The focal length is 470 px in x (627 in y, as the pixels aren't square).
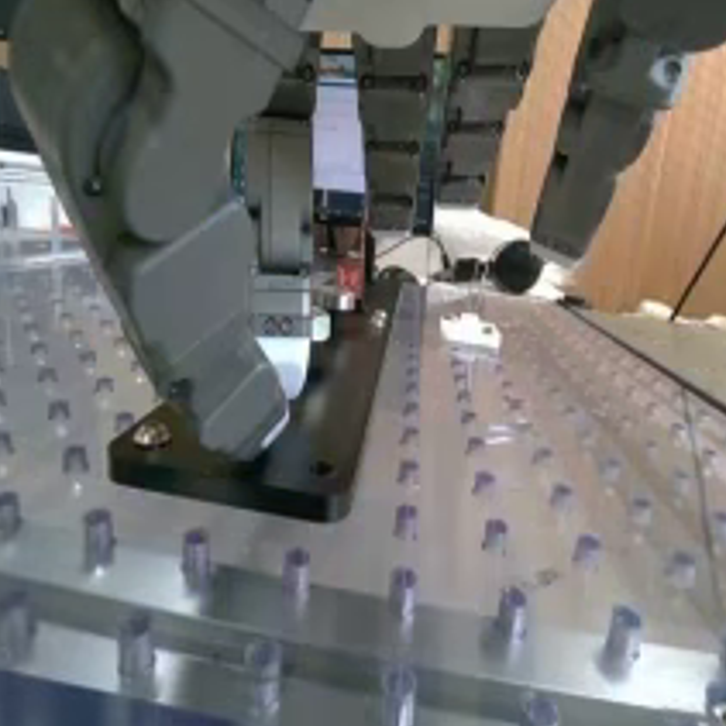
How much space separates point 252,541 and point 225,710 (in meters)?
0.039

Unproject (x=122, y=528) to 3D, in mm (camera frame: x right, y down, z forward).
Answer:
(-58, 30, 114)

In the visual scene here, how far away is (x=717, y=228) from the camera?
2588mm

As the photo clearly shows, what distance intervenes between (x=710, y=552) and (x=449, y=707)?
0.315 ft

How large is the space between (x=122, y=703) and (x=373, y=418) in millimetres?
122

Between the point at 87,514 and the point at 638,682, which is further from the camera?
the point at 87,514

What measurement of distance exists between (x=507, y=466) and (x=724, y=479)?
84 mm

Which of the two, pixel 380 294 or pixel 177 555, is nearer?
pixel 177 555

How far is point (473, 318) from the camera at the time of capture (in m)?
0.330

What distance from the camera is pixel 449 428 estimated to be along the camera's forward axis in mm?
186

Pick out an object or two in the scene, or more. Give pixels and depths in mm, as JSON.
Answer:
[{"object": "black bar", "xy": [332, 421], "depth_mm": 161}]

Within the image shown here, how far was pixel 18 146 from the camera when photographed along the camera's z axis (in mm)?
1164

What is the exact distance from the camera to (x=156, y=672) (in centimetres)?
8.1

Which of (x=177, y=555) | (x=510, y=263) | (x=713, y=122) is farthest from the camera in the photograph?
(x=713, y=122)

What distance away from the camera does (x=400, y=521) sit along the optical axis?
0.126m

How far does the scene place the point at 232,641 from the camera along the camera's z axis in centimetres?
8.9

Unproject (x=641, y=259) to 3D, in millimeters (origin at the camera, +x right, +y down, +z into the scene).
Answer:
(1556, -435, 2596)

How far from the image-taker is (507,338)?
0.335m
